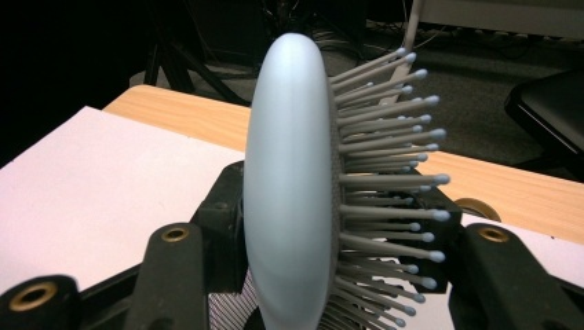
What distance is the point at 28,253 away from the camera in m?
0.297

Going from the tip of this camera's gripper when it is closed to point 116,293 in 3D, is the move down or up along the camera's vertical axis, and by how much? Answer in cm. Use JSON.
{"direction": "down", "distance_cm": 2.2}

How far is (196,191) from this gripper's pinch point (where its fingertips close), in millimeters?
248

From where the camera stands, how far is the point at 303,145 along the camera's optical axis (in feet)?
0.206

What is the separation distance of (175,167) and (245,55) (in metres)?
1.345

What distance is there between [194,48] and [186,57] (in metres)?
0.117

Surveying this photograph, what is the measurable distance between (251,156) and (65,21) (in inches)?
52.65

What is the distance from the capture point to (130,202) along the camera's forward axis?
330 mm

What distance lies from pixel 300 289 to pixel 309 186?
2.3 centimetres

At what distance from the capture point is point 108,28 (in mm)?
1200

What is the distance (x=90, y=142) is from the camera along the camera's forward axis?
401mm

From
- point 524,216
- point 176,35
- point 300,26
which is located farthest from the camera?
point 300,26

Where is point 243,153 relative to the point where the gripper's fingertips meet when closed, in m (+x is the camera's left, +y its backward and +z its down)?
(0.068, -0.254, -0.020)

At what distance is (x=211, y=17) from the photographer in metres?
1.455

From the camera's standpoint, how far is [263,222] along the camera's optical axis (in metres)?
0.062

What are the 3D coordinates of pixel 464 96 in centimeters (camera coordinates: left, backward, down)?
(-79.6, -136.6, -31.0)

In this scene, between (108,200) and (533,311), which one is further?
(108,200)

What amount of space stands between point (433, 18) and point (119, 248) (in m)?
1.506

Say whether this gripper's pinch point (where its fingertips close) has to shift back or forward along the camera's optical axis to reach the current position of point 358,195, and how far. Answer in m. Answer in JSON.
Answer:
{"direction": "back", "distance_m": 0.027}

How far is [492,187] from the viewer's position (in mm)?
326

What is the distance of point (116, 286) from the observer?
0.065 meters

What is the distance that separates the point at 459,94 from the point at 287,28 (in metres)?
0.970

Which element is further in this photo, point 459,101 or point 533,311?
point 459,101

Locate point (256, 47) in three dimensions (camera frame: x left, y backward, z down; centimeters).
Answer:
(17.4, -151.1, -59.2)

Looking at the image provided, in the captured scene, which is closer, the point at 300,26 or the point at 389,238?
the point at 389,238

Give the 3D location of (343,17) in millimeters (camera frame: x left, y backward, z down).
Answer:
(-273, -1557, -770)

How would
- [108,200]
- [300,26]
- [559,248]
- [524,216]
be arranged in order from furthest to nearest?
[300,26]
[108,200]
[524,216]
[559,248]
